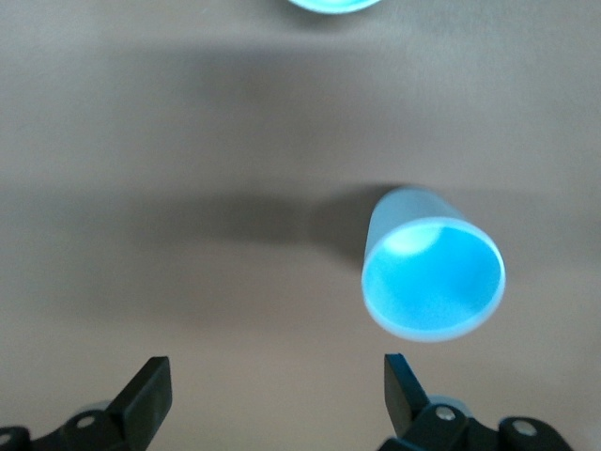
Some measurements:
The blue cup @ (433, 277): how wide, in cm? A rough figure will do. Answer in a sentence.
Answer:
Edge to edge, the blue cup @ (433, 277) spans 9 centimetres.
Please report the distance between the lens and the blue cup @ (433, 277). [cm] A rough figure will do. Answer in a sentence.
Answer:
The blue cup @ (433, 277) lies at roughly 26 centimetres from the camera.
